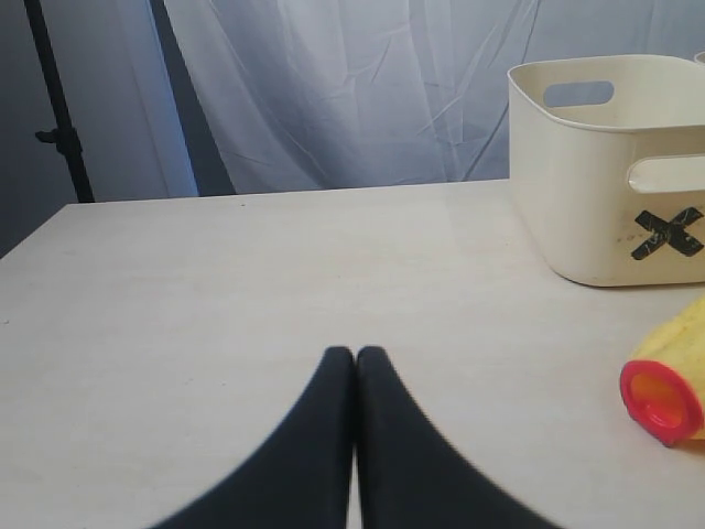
Which one's further back, point (433, 445) or the black stand at (63, 136)?

The black stand at (63, 136).

Depth-wise, which is further back, point (219, 203) or point (533, 240)?

Point (219, 203).

What depth would a depth sensor at the camera report for point (327, 283)?

50.4 cm.

